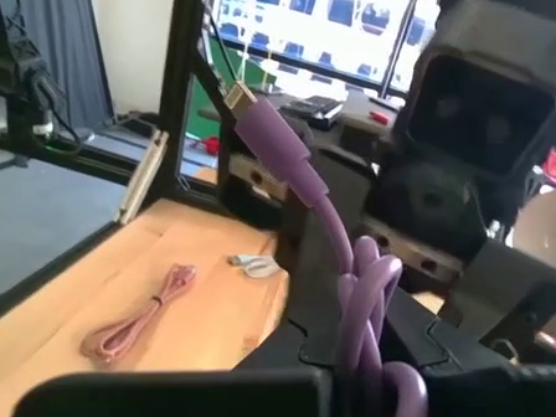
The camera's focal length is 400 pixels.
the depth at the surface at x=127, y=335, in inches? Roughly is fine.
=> 15 inches
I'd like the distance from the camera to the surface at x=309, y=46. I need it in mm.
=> 3395 millimetres
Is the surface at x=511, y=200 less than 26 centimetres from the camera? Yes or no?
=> Yes
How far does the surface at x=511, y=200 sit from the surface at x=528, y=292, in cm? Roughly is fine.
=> 4 centimetres
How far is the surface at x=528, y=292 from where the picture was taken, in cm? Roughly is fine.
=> 13 centimetres
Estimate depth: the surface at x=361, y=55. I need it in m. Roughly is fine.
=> 3.39 metres
